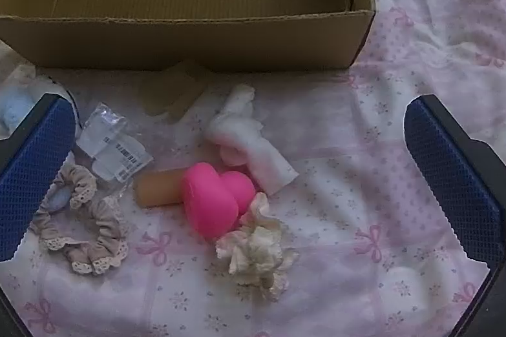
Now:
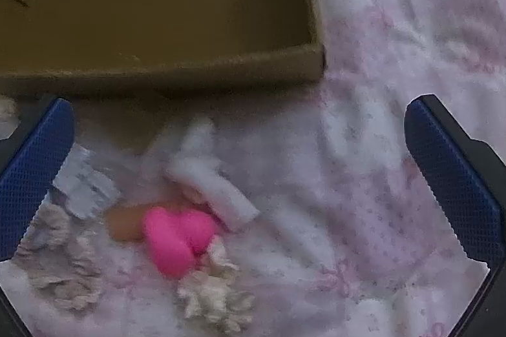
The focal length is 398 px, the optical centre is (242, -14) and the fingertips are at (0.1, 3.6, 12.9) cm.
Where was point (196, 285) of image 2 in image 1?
[237, 241]
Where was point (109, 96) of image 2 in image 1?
[140, 68]
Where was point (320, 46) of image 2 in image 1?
[372, 10]
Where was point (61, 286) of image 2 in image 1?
[79, 249]
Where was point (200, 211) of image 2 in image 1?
[238, 173]
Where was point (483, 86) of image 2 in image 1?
[495, 74]
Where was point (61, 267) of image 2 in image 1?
[80, 230]
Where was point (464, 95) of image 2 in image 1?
[479, 80]
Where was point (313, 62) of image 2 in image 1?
[356, 36]
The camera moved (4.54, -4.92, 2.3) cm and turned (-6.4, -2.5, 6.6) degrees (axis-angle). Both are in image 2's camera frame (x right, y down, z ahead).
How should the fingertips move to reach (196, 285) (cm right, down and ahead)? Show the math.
Match in image 1: (237, 241)
Lens distortion: too large to triangulate
Depth ≈ 17.5 cm
Right of the camera ≈ -2.6 cm
Down from the camera ≈ 16.7 cm
From the fingertips = (right, down, depth) − fingertips = (-2.6, 16.7, 17.5) − (0.1, 3.6, 12.9) = (-2.7, 13.1, 4.6) cm
Between the fingers? no
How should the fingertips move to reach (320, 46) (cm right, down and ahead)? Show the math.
Match in image 1: (372, 10)
Lens distortion: small
With the camera's turn undone = (372, 10) rotated by (6.4, 2.5, -6.6) degrees = (391, -51)
Disparity in y = -51 − 46 = -97 px
Pixels from centre = -51 − (-14) = -37 px
Depth = (focal length × move down − pixels from centre × move ahead) / disparity = (398 × (-4.92) − (-37) × 2.3) / (-97) = (-1958.16 − (-85.1)) / (-97) = -1873.06 / (-97) = 19.3 cm
Right of the camera = (x − centre x) × depth / focal length = (320 − 242) × 19.3 / 398 = 3.8 cm
Down from the camera = (y − centre y) × depth / focal length = (46 − (-14)) × 19.3 / 398 = 2.9 cm
From the fingertips = (right, down, depth) − fingertips = (3.8, 2.9, 19.3) − (0.1, 3.6, 12.9) = (3.7, -0.7, 6.4) cm
Between the fingers? no
